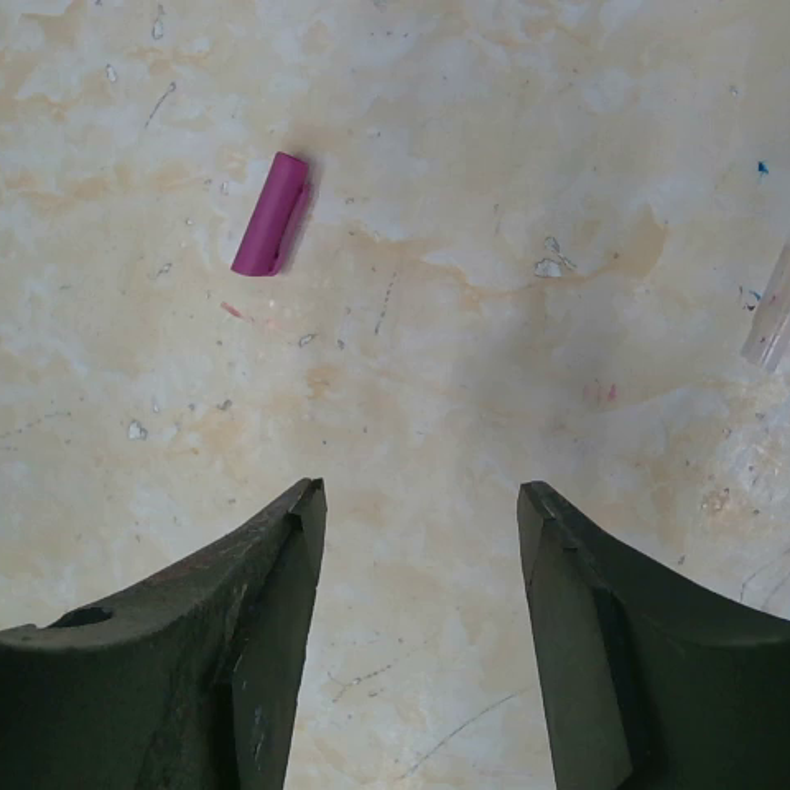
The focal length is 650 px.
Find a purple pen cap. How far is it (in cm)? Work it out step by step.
Pixel: (277, 218)
Opposite edges: (254, 276), (300, 159)
Apparent span = √((300 - 254)² + (276 - 159)²) = 126 px
Actual span ≈ 4.0 cm
Distance from the camera = focal length · actual span / apparent span = 650 · 4.0 / 126 = 20.6 cm
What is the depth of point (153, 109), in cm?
22.1
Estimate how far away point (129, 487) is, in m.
0.259
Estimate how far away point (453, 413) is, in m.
0.214
